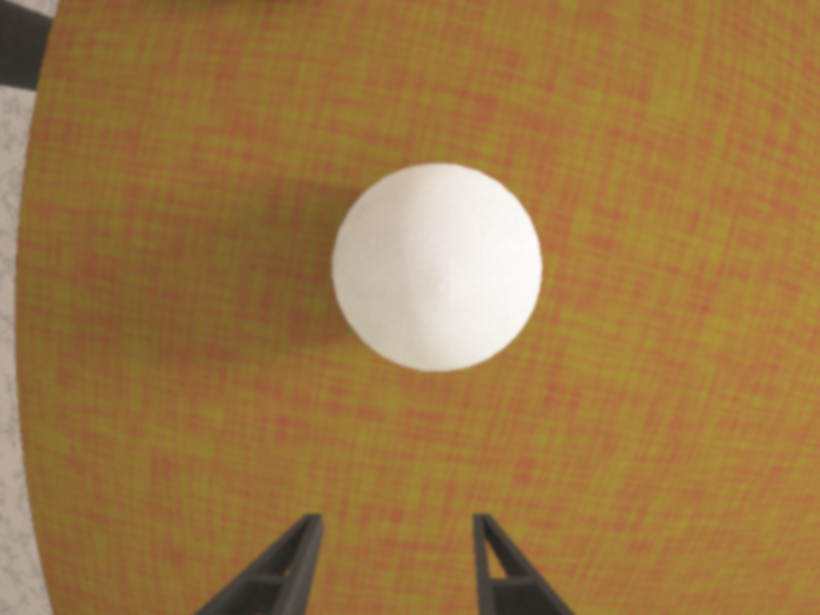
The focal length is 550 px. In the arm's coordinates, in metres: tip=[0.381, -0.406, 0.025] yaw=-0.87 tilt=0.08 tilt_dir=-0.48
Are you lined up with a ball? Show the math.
Ball: at (436, 266)
Where the gripper would land: (395, 350)
Offset right in the picture ≈ 0.012 m
Offset up in the picture ≈ 0.044 m
Picture right, in the arm's axes = (cos(yaw), sin(yaw)) = (cos(-0.87), sin(-0.87)) = (0.645, -0.764)
Picture up, in the arm's axes = (-sin(yaw), cos(yaw)) = (0.764, 0.645)
Move = offset right × picture right + offset up × picture up = 0.012 × (0.645, -0.764) + 0.044 × (0.764, 0.645) = (0.041, 0.019) m
New position = tip + move = (0.381, -0.406) + (0.041, 0.019) = (0.422, -0.387) m
Distance to move = √(0.041² + 0.019²) = 0.045 m
Lined up (within 0.02 m)? 0.045 ≥ 0.02, so no
